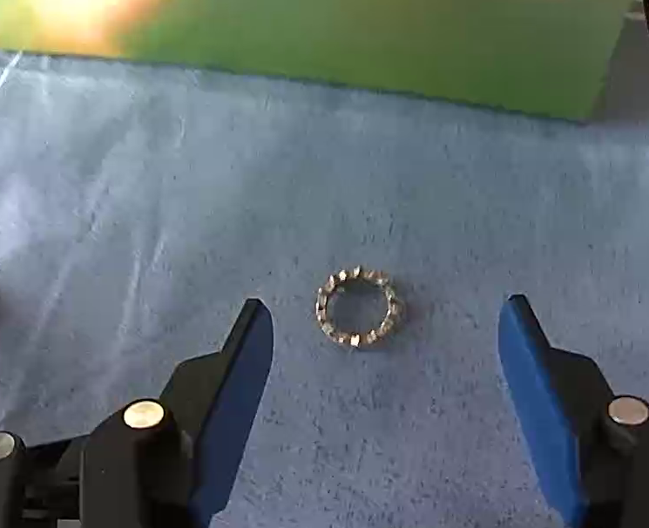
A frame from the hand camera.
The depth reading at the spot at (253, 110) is 18.3 centimeters.
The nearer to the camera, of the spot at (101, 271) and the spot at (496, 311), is the spot at (496, 311).
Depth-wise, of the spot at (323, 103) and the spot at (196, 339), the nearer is the spot at (196, 339).
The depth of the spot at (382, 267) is 15.2 centimeters.
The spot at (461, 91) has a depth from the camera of 16.6 centimeters.
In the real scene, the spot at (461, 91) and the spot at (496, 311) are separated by 7.4 centimeters, point to point.
